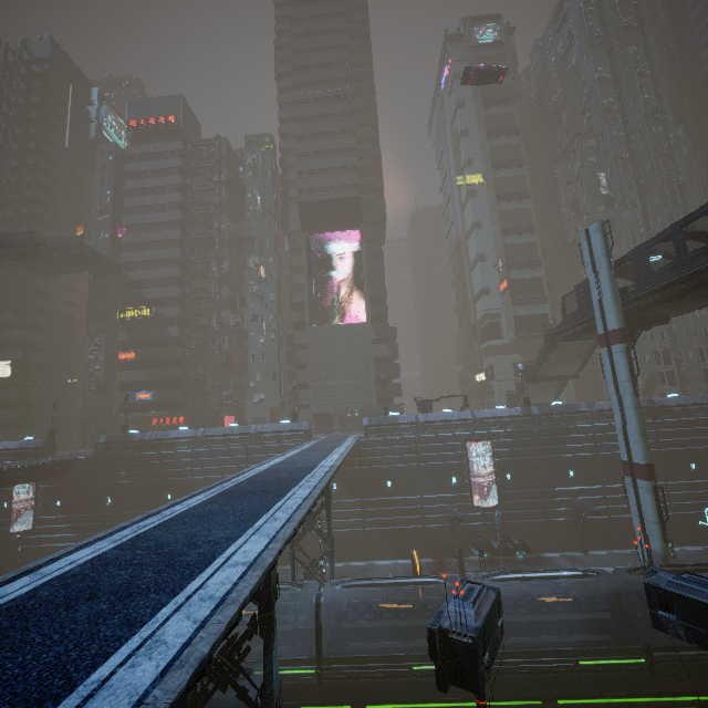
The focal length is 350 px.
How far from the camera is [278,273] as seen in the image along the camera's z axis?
56.1 metres

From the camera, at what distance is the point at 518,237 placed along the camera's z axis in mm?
57469

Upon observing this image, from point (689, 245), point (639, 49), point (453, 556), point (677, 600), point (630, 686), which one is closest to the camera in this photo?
point (677, 600)

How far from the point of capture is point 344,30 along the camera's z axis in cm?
5562

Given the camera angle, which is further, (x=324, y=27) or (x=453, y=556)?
(x=324, y=27)

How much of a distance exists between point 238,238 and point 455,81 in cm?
5021

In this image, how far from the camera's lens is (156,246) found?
175 feet

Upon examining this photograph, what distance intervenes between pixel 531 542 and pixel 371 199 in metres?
50.9

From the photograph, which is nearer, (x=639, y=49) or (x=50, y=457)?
(x=50, y=457)

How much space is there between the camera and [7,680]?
3.72 meters

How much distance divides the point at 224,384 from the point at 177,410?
738 centimetres

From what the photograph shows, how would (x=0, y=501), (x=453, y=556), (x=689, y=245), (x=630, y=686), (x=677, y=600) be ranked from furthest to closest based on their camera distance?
(x=689, y=245) > (x=0, y=501) > (x=453, y=556) > (x=630, y=686) > (x=677, y=600)

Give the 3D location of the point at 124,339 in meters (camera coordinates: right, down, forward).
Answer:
(-33.03, -2.15, 50.94)

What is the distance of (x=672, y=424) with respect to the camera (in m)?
35.6

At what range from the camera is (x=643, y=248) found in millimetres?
23047

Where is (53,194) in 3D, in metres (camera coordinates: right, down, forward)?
(-52.55, -27.97, 61.94)

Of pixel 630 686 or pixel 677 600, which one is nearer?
pixel 677 600

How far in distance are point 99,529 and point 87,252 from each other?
115 ft

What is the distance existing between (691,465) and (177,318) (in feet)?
208

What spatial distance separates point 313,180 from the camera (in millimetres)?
51500

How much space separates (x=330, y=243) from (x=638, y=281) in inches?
2162

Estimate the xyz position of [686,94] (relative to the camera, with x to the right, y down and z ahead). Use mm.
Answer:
(63974, -49923, 68125)

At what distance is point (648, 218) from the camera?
55219 millimetres
